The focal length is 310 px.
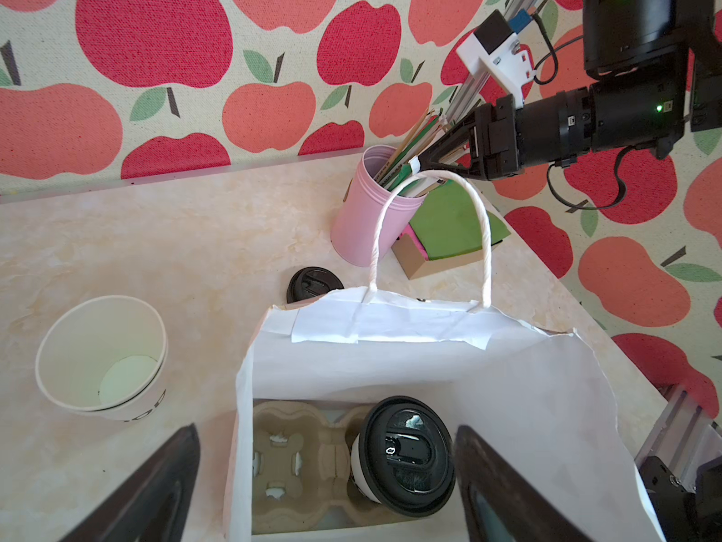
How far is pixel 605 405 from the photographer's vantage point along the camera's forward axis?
206 mm

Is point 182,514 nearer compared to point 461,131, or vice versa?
point 182,514

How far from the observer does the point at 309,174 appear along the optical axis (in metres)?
0.593

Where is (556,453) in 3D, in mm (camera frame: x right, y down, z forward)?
(131, 117, 229)

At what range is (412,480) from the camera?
0.848ft

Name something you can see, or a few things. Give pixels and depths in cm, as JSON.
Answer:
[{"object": "loose black lid", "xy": [313, 283], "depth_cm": 45.1}, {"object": "tan pulp carrier", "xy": [292, 458], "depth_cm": 32.2}]

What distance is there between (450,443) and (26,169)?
0.593 meters

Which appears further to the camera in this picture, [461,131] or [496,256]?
[496,256]

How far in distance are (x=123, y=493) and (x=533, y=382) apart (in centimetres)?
25.8

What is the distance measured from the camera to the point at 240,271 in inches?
17.57

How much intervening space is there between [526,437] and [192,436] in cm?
24.8

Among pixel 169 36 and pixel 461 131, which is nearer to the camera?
pixel 461 131

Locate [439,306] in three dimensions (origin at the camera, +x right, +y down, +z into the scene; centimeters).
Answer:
(4.6, 2.0, 19.2)

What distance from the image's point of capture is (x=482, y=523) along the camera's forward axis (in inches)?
3.38

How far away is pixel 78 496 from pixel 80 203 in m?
0.353

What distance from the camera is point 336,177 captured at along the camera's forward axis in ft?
2.043

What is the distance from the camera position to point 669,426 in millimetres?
622

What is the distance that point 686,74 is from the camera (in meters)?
0.239
